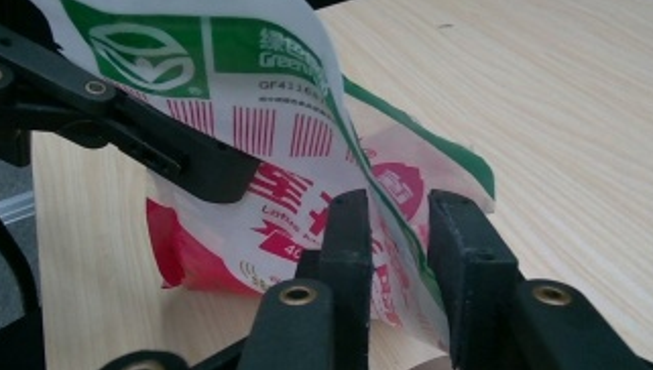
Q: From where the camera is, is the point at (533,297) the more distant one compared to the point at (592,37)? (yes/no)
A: No.
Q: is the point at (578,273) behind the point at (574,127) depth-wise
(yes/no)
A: No.
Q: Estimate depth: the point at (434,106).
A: 34.7 cm.
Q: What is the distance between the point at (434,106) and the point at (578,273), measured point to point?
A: 16.9 cm.
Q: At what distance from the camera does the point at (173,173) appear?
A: 13.9 cm.
